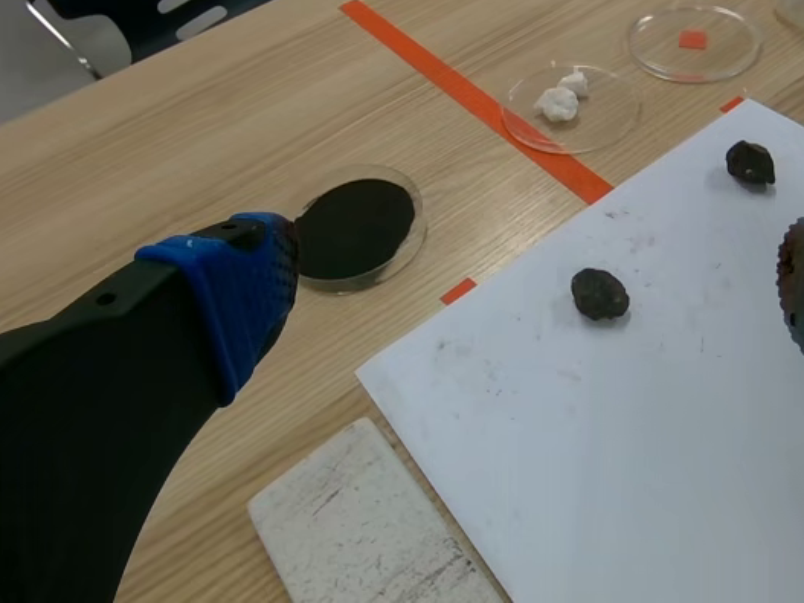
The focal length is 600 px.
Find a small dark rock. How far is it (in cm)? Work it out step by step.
Location: (600, 296)
Edges: (572, 294), (627, 294)
Apparent size = 627 − 572 = 55 px
Physical size ≈ 2.7 cm
Distance from the camera = focal length × physical size ÷ apparent size = 600 × 2.7 ÷ 55 = 29.5 cm
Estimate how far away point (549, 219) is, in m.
0.348
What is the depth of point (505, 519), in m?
0.248
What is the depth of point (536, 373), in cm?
28.8
